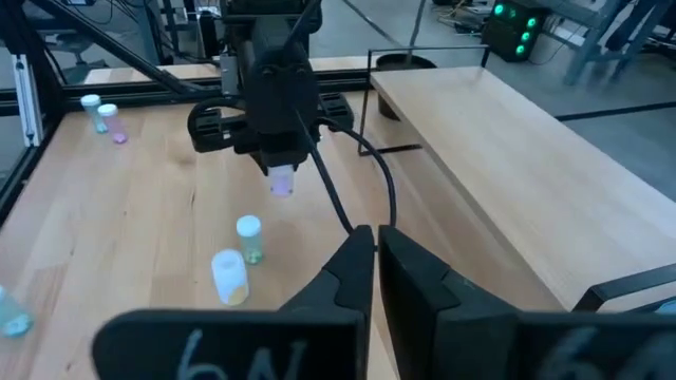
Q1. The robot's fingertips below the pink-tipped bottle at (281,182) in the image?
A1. yes

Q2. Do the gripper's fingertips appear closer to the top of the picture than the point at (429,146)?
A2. no

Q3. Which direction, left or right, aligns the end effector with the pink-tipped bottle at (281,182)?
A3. left

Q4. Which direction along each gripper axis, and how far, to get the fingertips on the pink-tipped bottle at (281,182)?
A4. left: 8.8 cm, down: 9.5 cm and forward: 32.9 cm

